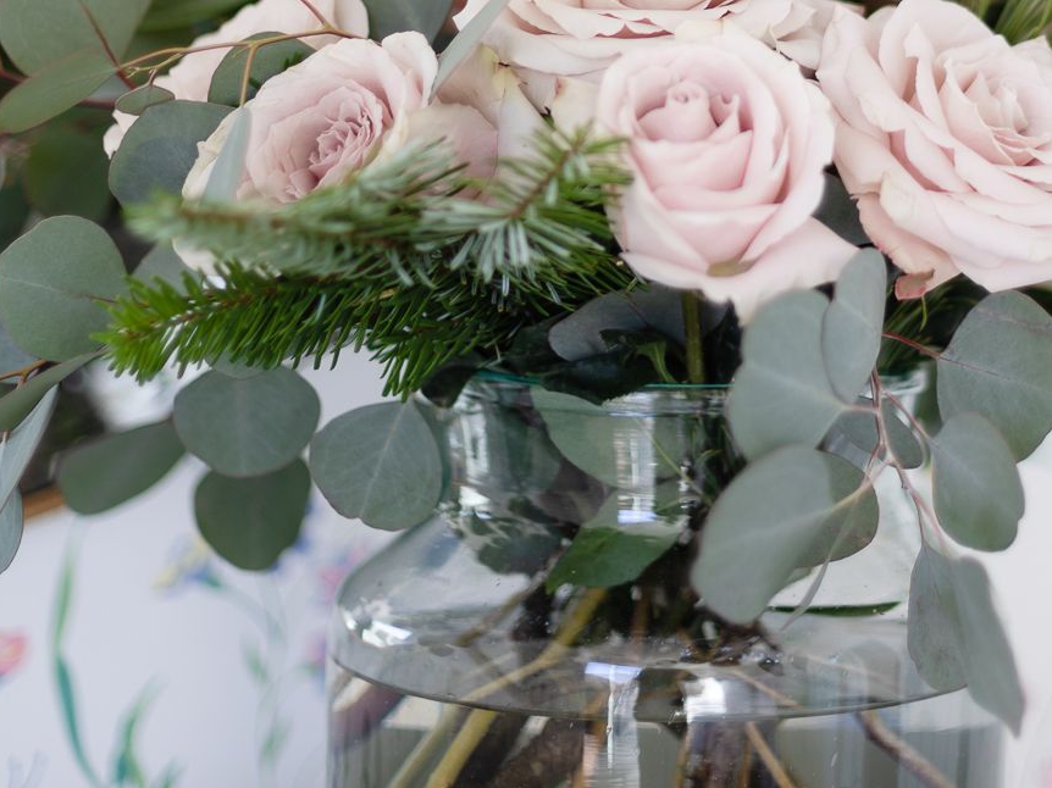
Question: What depth would a depth sensor at the camera report for the round eucalyptus leaf at pixel x=962, y=633?
Answer: about 29.5 inches

Question: Can you tell me which is farther away, pixel x=71, y=634 or pixel x=670, y=170?
Answer: pixel x=71, y=634

Question: Checking: how far is pixel x=858, y=603 from my camera right now?
Answer: about 32.0 inches

